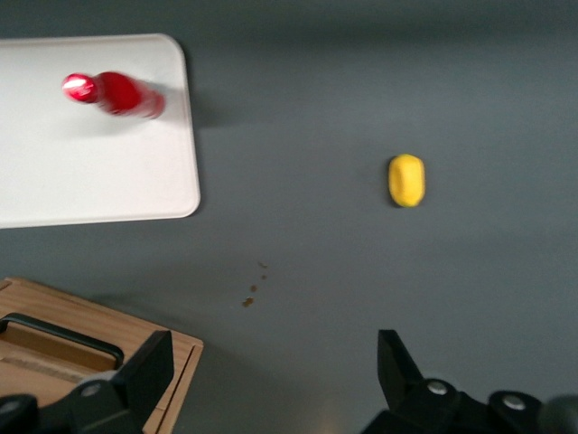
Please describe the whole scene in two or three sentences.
A white tray holding a red bottle-shaped object sits at the upper left, and a small yellow object lies by itself on the right. At the lower left is a wooden item with a black handle. Black gripper parts reach in from the bottom edge.
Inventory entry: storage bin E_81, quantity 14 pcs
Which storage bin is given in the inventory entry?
The storage bin is E_81.
how far apart the surface at 384,69 and the bottle at pixel 113,92
Use centimetres. Leave out the unit.
37.0
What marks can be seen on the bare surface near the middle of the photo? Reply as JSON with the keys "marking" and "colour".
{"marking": "small spots", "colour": "brown"}
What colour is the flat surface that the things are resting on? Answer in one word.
Grey
